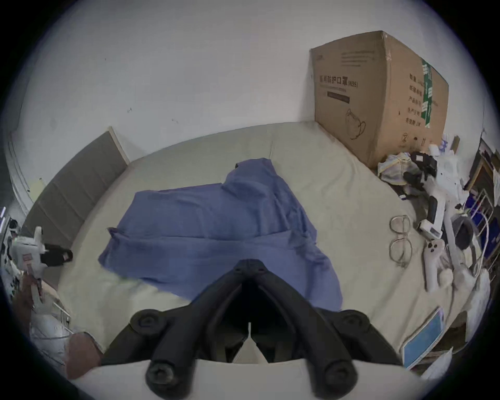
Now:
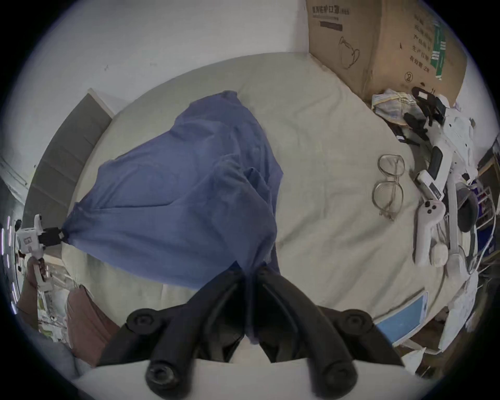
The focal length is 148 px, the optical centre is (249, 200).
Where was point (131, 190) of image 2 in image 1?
[167, 255]
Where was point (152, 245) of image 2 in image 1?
hidden
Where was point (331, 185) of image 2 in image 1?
[360, 251]
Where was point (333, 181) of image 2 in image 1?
[361, 248]
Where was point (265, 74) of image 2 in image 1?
[286, 148]
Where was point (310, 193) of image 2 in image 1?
[347, 261]
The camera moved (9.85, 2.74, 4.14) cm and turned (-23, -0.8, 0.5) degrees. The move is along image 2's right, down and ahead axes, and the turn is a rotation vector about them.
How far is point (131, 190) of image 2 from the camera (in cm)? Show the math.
Match in image 1: (167, 255)
Lens distortion: too large to triangulate
Estimated depth ~ 28.0 cm
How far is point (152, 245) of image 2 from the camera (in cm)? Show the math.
Match in image 1: hidden, so can't triangulate
Estimated depth ~ 20.5 cm
